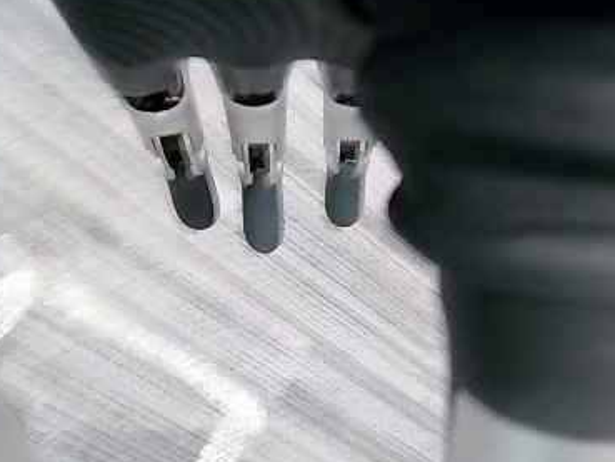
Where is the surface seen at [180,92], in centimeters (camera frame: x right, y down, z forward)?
(-3.0, -3.2, 12.3)

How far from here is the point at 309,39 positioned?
7.6cm

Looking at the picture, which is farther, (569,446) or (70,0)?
(70,0)

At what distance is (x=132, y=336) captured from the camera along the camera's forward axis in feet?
1.716

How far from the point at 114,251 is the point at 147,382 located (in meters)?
0.148

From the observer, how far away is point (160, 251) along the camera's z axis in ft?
1.846

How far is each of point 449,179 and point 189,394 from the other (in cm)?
52.6

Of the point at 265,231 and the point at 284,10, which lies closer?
the point at 284,10

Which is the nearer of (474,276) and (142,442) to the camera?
(474,276)

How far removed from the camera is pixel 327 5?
65 millimetres

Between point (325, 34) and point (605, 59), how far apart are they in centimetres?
3.7

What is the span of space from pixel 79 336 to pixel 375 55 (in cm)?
52.2

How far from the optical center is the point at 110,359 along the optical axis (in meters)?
0.507

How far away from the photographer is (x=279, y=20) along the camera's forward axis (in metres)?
0.075

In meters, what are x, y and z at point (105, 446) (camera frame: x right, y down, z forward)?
(-0.206, 0.219, 0.479)

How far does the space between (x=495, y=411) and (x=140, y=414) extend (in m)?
0.514

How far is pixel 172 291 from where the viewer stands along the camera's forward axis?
0.554 metres

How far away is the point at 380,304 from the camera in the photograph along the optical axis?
660 mm

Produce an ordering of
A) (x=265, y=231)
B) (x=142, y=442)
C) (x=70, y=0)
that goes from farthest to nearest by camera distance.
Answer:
(x=142, y=442) > (x=265, y=231) > (x=70, y=0)

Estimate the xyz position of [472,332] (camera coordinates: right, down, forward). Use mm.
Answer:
(21, 13, 62)

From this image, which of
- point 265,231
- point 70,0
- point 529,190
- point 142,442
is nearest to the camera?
point 529,190

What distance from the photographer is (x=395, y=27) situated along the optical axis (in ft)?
0.187

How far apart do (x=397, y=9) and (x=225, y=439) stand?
0.545 meters
